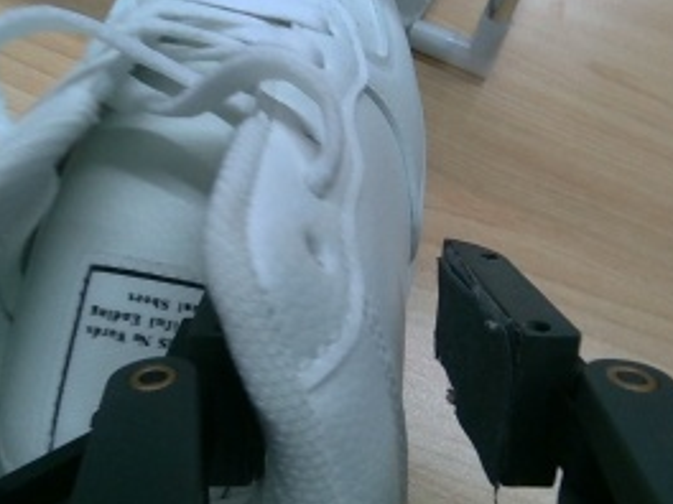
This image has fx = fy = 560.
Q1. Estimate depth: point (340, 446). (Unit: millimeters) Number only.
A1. 65

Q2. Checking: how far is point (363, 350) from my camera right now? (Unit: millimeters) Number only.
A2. 72

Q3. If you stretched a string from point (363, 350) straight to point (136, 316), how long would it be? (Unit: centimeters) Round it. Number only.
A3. 4

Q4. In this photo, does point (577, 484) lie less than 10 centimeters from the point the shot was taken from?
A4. Yes

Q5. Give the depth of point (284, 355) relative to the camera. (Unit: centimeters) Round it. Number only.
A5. 6

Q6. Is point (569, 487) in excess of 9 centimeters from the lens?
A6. No

